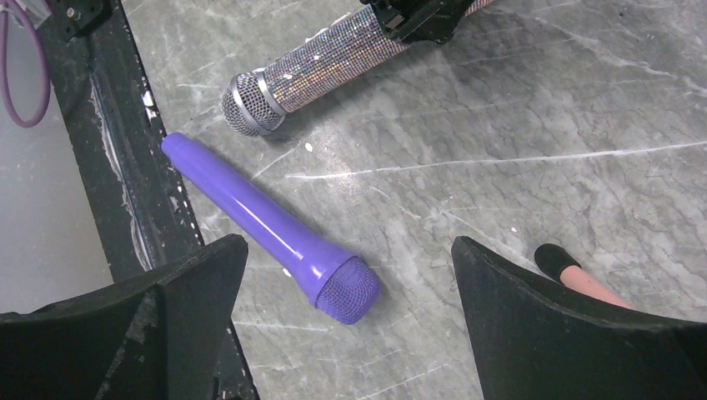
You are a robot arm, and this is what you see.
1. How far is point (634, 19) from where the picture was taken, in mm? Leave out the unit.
233
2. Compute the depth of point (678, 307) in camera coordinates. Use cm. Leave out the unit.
22.1
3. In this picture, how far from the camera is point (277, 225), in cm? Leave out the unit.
27.6
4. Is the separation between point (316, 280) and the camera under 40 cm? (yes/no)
Yes
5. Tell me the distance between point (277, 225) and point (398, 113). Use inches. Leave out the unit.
5.0
